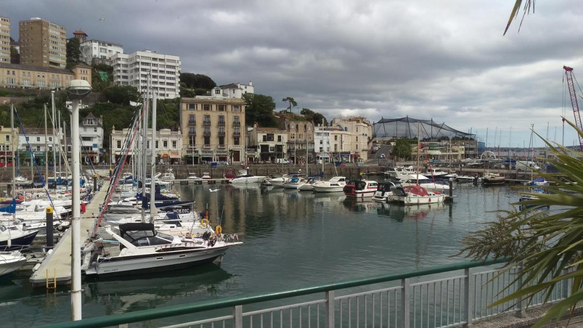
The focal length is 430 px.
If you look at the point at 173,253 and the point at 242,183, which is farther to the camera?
the point at 242,183

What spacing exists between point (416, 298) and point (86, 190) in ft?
128

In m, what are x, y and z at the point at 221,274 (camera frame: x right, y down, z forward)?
(-3.43, 5.37, 20.89)

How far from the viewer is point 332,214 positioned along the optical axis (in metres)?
40.5

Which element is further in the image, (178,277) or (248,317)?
(178,277)

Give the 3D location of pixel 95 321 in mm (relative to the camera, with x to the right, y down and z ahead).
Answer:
(-1808, 1451, 3947)

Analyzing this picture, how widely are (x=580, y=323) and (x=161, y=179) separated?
66264 millimetres

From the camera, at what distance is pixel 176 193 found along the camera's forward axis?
51125 millimetres

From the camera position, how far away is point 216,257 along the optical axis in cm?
2144

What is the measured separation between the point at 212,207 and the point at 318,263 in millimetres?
24391

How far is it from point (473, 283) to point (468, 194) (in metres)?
56.7

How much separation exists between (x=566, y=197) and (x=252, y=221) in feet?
109

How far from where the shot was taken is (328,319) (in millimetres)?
5172

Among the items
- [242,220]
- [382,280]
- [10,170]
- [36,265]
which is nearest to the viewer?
[382,280]

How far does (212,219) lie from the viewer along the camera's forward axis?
37.4 metres

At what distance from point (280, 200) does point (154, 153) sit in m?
24.9

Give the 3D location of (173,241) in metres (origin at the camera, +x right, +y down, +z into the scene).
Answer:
(-5.75, 3.80, 20.92)

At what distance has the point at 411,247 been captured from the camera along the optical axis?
26641 mm

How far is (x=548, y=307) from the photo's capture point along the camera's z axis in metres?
6.72

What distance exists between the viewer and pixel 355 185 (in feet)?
180

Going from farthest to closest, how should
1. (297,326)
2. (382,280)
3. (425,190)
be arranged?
(425,190) > (297,326) > (382,280)

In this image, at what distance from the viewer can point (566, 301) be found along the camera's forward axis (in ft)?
9.33

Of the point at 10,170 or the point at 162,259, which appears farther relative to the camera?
the point at 10,170
